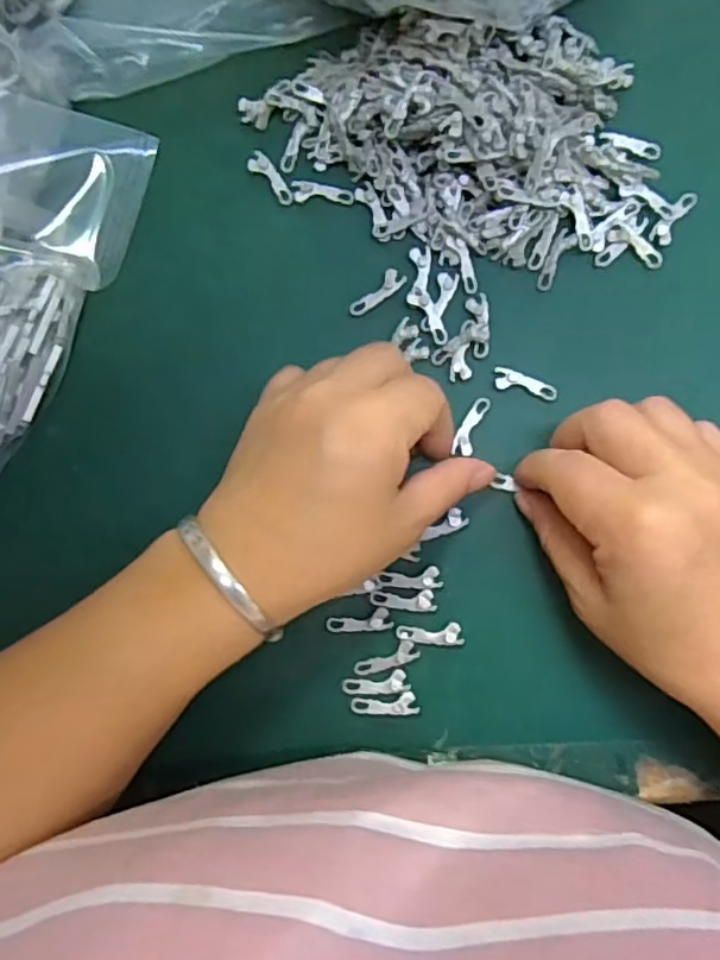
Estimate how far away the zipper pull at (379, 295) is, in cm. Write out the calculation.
Endpoints: (351, 316), (398, 271)
Real size ~ 2.9 cm
Size in the image = sqrt((398 - 351)**2 + (316 - 271)**2) = 65 px
Focal length ~ 690 px
Distance = focal length * real size / size in the image = 690 * 2.9 / 65 = 30.8 cm
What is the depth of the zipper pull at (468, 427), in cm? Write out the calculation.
Endpoints: (481, 398), (459, 456)
Real size ~ 2.8 cm
Size in the image = sqrt((481 - 459)**2 + (456 - 398)**2) = 62 px
Distance = focal length * real size / size in the image = 690 * 2.8 / 62 = 31.2 cm
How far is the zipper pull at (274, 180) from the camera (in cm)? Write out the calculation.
Endpoints: (249, 158), (293, 202)
Real size ~ 2.9 cm
Size in the image = sqrt((293 - 249)**2 + (202 - 158)**2) = 62 px
Distance = focal length * real size / size in the image = 690 * 2.9 / 62 = 32.3 cm
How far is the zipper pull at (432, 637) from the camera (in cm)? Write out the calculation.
Endpoints: (396, 637), (461, 634)
Real size ~ 2.8 cm
Size in the image = sqrt((461 - 396)**2 + (637 - 634)**2) = 65 px
Distance = focal length * real size / size in the image = 690 * 2.8 / 65 = 29.7 cm
